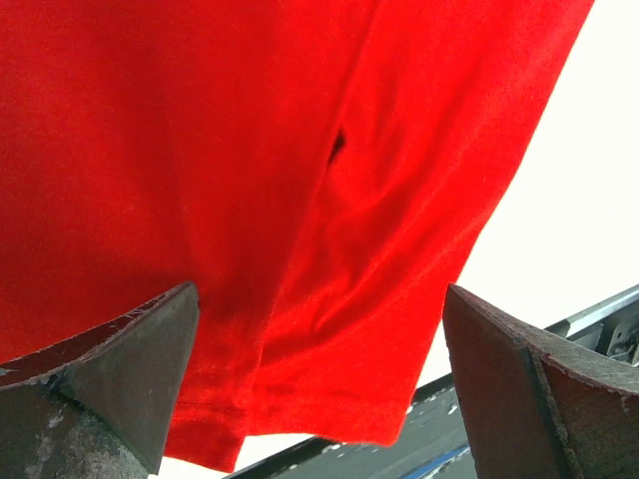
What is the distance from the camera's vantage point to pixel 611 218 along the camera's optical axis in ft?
0.95

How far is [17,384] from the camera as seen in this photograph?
6.4 centimetres

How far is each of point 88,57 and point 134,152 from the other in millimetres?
27

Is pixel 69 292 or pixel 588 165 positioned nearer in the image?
pixel 69 292

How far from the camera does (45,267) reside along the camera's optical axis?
12.7cm

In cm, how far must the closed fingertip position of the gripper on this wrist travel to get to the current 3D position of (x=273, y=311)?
2.3

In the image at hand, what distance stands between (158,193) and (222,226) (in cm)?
2.4

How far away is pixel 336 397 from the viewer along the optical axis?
20.2 centimetres

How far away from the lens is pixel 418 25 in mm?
145

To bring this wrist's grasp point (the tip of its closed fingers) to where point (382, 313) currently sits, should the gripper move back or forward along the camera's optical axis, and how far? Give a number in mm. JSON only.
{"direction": "forward", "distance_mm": 46}

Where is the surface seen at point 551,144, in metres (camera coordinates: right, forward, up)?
(0.122, 0.226, 0.050)

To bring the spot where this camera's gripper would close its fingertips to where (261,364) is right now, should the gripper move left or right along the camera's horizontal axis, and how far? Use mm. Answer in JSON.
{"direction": "left", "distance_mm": 23}

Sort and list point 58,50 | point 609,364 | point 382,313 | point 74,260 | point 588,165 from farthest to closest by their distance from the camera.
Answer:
point 588,165, point 382,313, point 74,260, point 58,50, point 609,364

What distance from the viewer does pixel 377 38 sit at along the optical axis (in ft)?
0.47

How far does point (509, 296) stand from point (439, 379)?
0.07 m

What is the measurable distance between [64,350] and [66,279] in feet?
0.17

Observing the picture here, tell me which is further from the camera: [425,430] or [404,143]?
[425,430]

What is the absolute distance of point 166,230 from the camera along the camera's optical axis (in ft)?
0.46

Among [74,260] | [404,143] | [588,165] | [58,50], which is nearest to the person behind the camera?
[58,50]

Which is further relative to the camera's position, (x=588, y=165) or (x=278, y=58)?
(x=588, y=165)

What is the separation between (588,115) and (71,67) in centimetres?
24.5

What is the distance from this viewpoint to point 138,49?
116 millimetres

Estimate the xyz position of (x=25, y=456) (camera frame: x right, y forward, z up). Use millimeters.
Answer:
(-44, 63, -32)

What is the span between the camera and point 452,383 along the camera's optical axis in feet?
0.88

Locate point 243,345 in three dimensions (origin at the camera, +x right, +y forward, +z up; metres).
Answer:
(-0.029, 0.165, -0.041)

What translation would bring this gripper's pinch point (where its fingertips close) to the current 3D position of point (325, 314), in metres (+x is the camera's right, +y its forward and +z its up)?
(0.003, 0.030, -0.013)

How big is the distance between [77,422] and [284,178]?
0.10 meters
